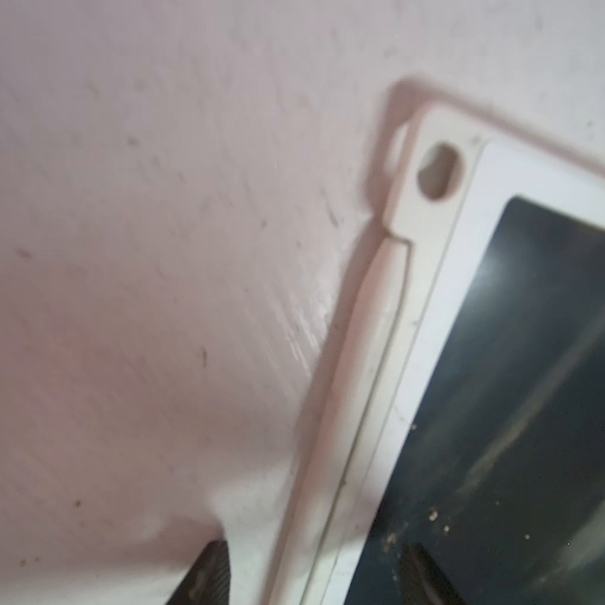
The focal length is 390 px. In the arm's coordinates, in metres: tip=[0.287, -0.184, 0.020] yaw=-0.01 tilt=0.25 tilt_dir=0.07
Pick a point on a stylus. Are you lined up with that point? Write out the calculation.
Stylus: at (356, 376)
Spot straight below the gripper: (301, 533)
Gap right in the image ≈ 0.013 m
Gap up in the image ≈ 0.043 m
Image right, in the arm's axes = (cos(yaw), sin(yaw)) = (cos(-0.01), sin(-0.01)) = (1.000, -0.010)
Image up, in the arm's axes = (-sin(yaw), cos(yaw)) = (0.010, 1.000)
Move = gap right × image right + gap up × image up = 0.013 × (1.000, -0.010) + 0.043 × (0.010, 1.000) = (0.013, 0.043) m
Target = tip + move = (0.287, -0.184) + (0.013, 0.043) = (0.300, -0.141) m
Length of the move = √(0.013² + 0.043²) = 0.045 m
Lined up (within 0.02 m)? 0.045 ≥ 0.02, so no
